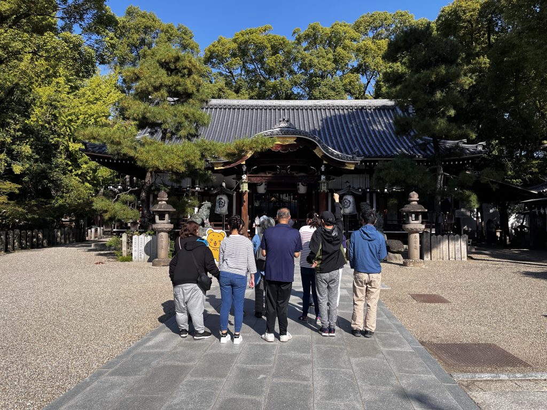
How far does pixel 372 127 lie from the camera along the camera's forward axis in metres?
19.3

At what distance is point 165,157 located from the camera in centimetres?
1071

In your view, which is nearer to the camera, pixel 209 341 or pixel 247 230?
pixel 209 341

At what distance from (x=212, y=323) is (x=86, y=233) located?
2210 cm

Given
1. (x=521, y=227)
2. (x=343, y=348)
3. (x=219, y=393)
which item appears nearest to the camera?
(x=219, y=393)

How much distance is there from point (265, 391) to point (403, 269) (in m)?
8.48

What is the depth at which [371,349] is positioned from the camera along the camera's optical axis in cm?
406

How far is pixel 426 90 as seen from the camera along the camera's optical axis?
40.2ft

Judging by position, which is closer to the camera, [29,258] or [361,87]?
[29,258]

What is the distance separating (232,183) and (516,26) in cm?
1281

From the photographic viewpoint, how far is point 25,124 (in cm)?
1739

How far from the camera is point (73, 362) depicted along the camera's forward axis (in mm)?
3879

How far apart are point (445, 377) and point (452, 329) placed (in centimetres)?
194

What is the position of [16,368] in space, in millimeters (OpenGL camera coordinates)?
(-2715, -1728, -3729)

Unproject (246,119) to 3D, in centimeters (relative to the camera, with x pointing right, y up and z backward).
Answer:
(-156, 492, -2041)

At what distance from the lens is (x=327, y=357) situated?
3.81 m

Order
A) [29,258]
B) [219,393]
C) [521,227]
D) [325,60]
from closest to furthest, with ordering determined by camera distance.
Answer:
[219,393] < [29,258] < [521,227] < [325,60]

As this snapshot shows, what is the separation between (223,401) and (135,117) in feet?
35.1

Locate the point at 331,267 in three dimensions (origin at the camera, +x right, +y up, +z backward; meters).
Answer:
(0.74, -0.80, -4.49)

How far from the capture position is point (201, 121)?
40.4 feet

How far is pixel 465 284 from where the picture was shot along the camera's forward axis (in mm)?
8273

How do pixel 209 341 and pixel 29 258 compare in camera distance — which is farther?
pixel 29 258

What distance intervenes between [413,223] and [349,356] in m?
8.38
